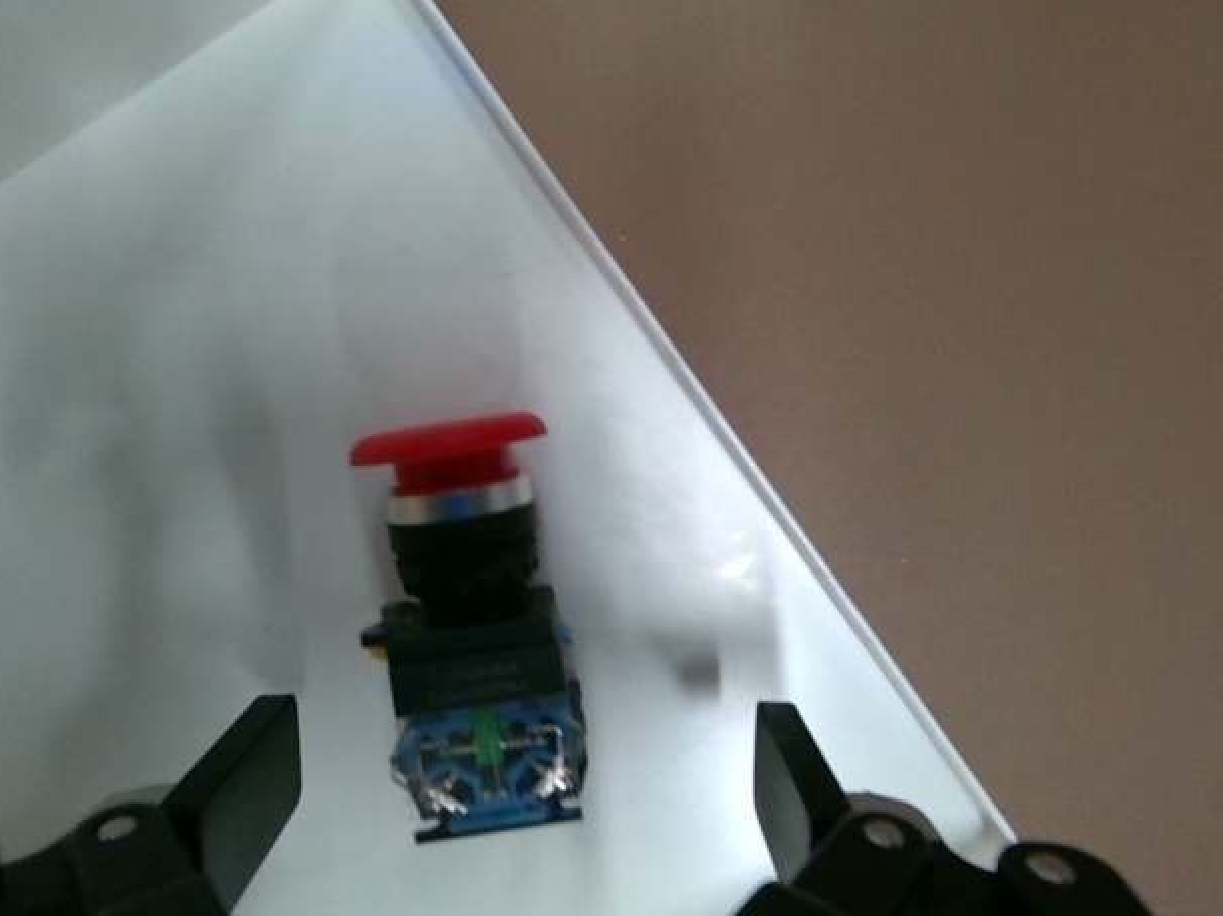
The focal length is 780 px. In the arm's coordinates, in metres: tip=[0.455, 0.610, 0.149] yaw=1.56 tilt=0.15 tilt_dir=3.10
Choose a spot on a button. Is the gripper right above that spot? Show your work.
Button: pixel (464, 615)
Going straight down, the gripper lands at: (534, 719)
Offset right in the picture ≈ -0.013 m
Offset up in the picture ≈ 0.025 m
Picture right, in the arm's axes = (cos(yaw), sin(yaw)) = (cos(1.56), sin(1.56)) = (0.011, 1.000)
Picture up, in the arm's axes = (-sin(yaw), cos(yaw)) = (-1.000, 0.011)
Move = offset right × picture right + offset up × picture up = -0.013 × (0.011, 1.000) + 0.025 × (-1.000, 0.011) = (-0.025, -0.013) m
Goal = tip + move = (0.455, 0.610) + (-0.025, -0.013) = (0.430, 0.597) m
Length of the move = √((-0.025)² + (-0.013)²) = 0.028 m
Lined up (within 0.02 m)? 0.028 ≥ 0.02, so no
